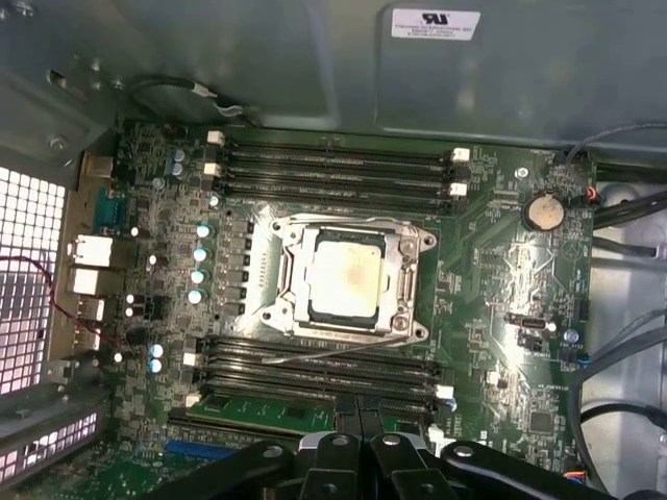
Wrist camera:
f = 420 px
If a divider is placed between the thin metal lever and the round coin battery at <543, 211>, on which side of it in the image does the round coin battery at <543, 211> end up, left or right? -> right
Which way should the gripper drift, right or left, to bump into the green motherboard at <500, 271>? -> right
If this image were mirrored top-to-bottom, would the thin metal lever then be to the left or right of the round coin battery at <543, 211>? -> left
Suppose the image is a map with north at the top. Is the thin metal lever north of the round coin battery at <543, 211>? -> no
